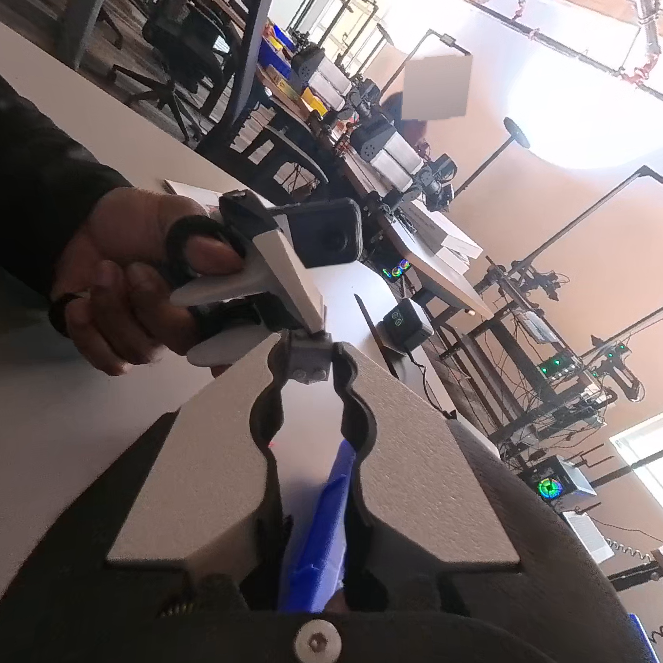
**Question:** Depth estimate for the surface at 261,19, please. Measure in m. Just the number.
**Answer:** 1.21

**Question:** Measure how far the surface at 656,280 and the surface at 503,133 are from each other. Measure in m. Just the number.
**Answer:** 2.28

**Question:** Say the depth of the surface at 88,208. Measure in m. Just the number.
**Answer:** 0.23

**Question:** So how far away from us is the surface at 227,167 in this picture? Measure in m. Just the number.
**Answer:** 1.35

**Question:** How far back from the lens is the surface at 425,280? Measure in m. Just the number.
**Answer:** 1.55

